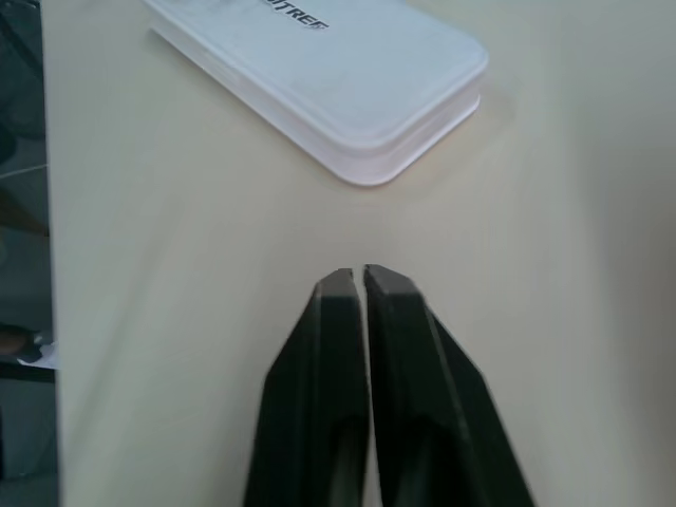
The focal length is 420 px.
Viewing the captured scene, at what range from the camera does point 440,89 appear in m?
0.15

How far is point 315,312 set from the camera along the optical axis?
7.3cm

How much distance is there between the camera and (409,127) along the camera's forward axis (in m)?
0.14

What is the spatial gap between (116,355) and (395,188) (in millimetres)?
115

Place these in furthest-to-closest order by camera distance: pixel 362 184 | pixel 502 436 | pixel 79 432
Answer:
pixel 362 184
pixel 79 432
pixel 502 436

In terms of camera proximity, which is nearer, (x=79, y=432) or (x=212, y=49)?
(x=79, y=432)

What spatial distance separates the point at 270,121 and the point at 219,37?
47 mm

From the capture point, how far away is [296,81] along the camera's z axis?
159 millimetres

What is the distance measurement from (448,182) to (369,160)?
0.120 feet

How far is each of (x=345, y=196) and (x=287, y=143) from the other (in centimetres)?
3.9

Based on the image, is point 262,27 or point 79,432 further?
point 262,27

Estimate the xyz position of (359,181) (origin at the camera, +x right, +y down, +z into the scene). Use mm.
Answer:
(10, -27, 157)

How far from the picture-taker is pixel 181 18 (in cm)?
19.7

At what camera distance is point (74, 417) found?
12.7cm

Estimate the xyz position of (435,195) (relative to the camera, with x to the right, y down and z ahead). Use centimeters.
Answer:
(3.9, -2.2, 15.9)

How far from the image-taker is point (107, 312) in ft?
0.48

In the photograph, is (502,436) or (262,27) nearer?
(502,436)

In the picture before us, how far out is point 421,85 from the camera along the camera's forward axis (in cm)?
15.0

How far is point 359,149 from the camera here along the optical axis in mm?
141

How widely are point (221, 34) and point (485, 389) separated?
184 millimetres

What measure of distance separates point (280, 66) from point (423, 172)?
7.1 cm

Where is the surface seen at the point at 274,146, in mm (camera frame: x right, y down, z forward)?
(-25, -45, 177)

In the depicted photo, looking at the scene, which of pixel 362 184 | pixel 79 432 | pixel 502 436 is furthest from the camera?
pixel 362 184
